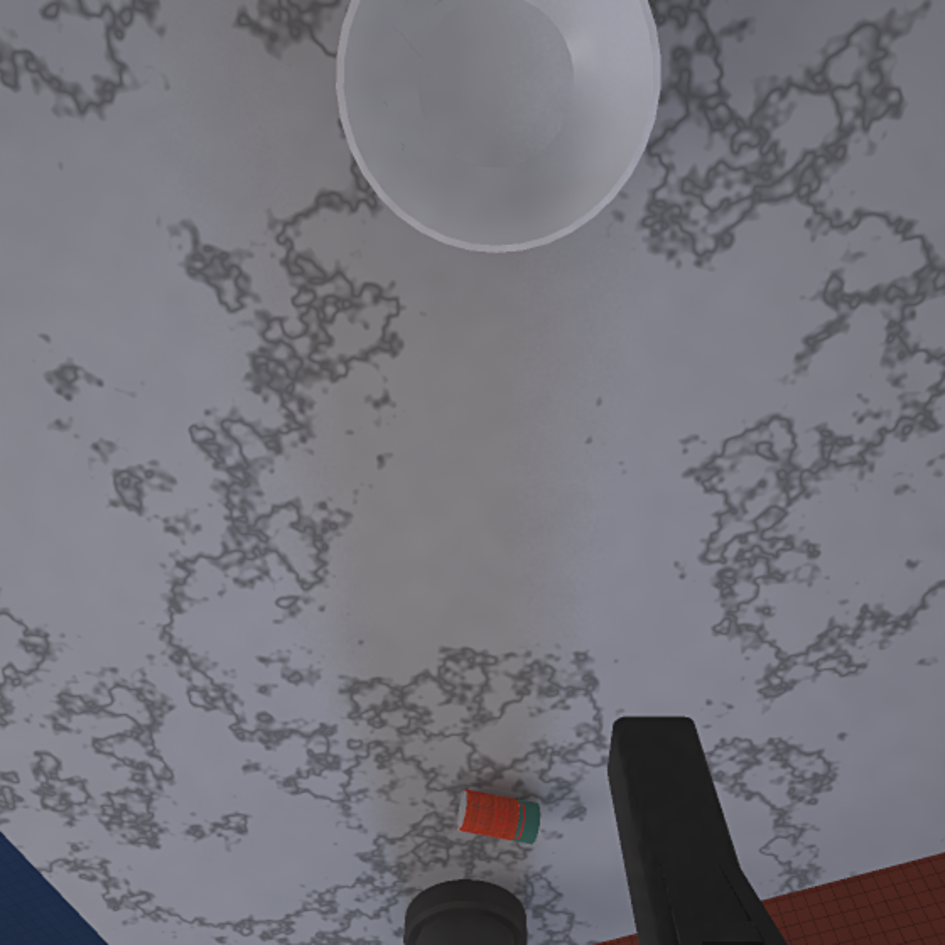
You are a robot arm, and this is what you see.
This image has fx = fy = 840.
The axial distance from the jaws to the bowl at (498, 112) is 33 cm.
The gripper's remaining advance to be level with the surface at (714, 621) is 33 cm.
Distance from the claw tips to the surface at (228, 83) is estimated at 35 cm.
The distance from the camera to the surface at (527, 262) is 41 cm.
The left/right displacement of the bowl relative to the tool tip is 4 cm right.
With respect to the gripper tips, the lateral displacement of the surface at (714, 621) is 18 cm right.
